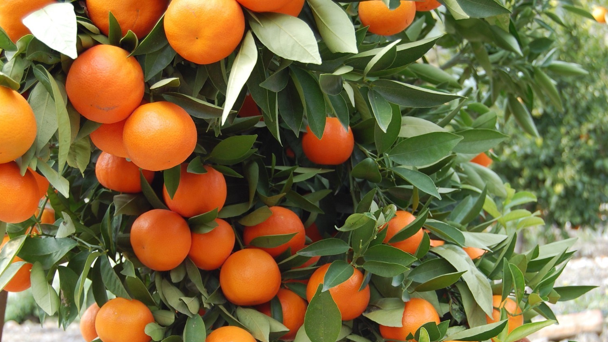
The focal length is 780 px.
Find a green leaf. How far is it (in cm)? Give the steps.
Location: (240, 72)
Endpoints: (222, 124), (252, 34)
Size in the image = √((252 - 222)² + (124 - 34)²) = 95 px
Actual size ≈ 7.7 cm
Depth = focal length × actual size / size in the image = 780 × 7.7 / 95 = 63.2 cm
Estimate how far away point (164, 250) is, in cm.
79.2
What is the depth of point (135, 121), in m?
0.674
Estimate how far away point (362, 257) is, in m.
0.811
